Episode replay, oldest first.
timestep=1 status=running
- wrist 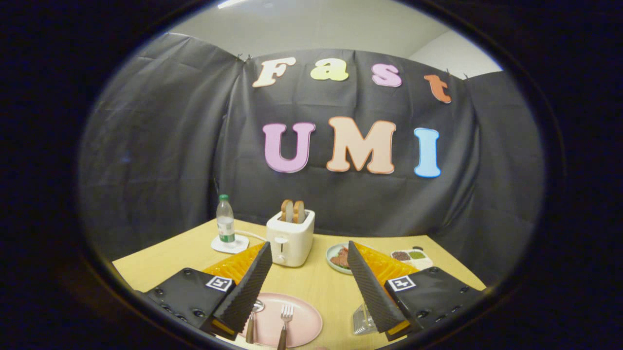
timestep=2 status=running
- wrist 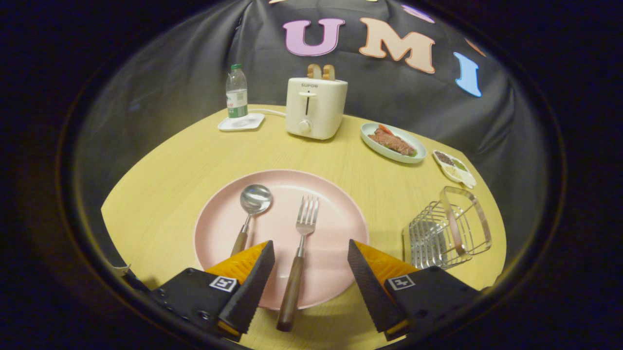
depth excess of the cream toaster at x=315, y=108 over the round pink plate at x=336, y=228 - 12 cm
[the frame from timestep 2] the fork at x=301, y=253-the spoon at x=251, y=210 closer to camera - the fork
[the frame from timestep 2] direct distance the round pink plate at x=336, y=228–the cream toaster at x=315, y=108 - 28 cm
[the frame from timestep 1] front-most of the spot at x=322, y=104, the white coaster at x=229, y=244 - the white coaster at x=229, y=244
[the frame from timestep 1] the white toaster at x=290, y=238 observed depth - 42 cm
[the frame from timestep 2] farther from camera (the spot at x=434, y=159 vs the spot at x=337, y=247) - the spot at x=434, y=159
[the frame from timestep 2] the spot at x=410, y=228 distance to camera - 19 cm
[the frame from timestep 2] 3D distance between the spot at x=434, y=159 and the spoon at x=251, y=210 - 52 cm
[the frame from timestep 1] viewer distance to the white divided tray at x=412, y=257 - 46 cm
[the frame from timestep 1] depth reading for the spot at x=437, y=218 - 70 cm
